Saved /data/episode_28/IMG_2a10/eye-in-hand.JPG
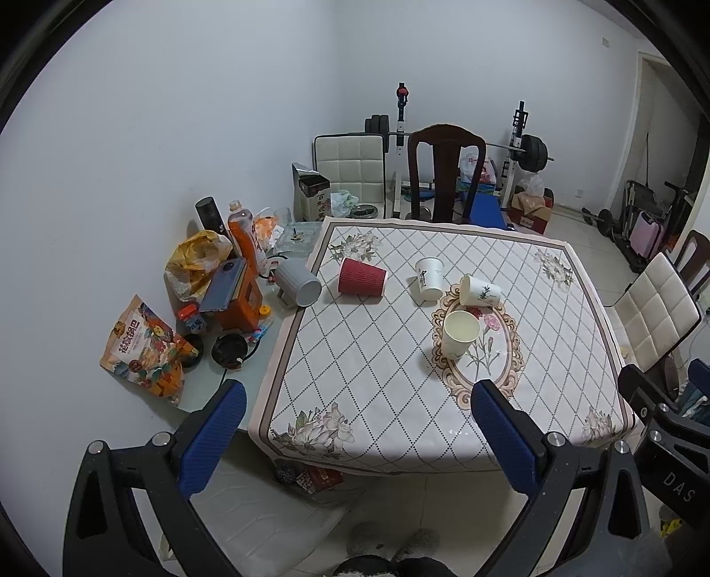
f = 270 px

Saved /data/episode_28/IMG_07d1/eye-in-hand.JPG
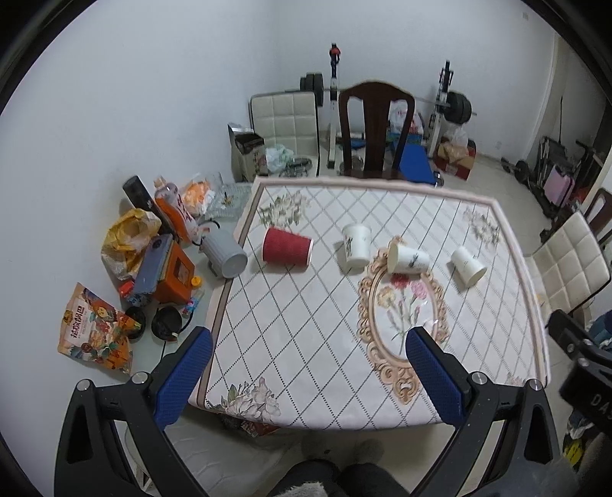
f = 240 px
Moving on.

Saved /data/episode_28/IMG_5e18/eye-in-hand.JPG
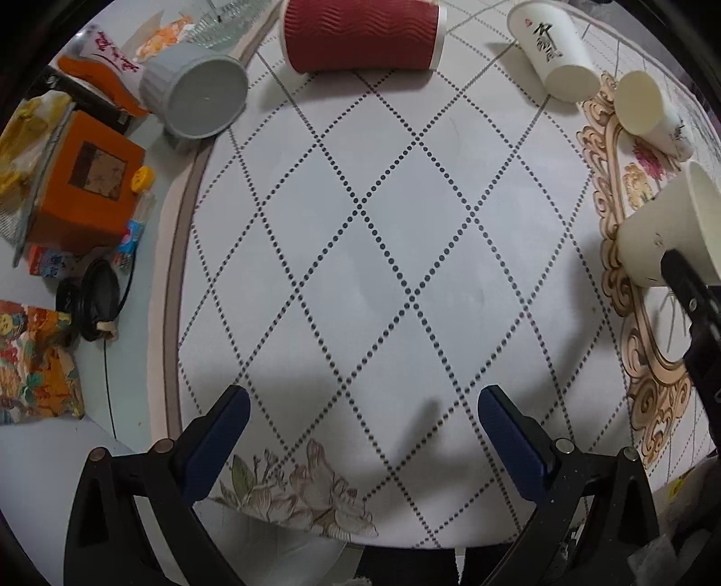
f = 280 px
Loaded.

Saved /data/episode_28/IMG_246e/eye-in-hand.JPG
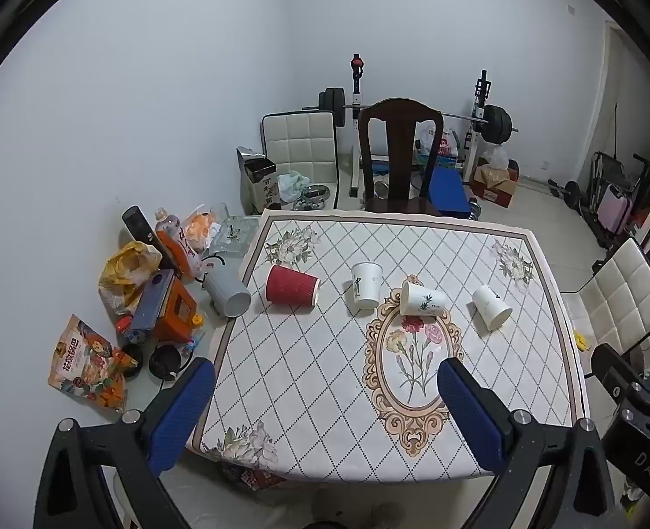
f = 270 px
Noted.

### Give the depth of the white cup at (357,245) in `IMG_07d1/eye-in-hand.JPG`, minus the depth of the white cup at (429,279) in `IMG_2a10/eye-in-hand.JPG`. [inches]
-4 inches.

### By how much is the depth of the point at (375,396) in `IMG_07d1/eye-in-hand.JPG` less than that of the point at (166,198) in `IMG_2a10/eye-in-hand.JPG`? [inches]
4 inches.

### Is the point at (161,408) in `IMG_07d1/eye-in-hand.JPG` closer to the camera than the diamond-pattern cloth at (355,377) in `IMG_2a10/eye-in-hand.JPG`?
Yes.

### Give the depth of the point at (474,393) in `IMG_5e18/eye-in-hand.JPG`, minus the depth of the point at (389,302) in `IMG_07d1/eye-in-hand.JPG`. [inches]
-14 inches.

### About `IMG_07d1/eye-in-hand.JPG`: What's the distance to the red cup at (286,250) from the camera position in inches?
Around 21 inches.

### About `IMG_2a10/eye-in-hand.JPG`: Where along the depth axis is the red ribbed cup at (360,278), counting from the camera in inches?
Around 25 inches.

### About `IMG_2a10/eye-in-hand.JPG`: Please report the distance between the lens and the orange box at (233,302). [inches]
Around 21 inches.

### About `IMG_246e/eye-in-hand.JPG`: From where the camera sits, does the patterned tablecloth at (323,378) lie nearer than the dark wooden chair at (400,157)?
Yes.

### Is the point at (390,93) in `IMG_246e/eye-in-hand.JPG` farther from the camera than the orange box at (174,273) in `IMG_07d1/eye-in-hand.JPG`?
Yes.

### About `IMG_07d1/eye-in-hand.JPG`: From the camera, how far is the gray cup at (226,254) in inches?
Around 20 inches.

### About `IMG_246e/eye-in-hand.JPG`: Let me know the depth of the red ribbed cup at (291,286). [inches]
Around 23 inches.

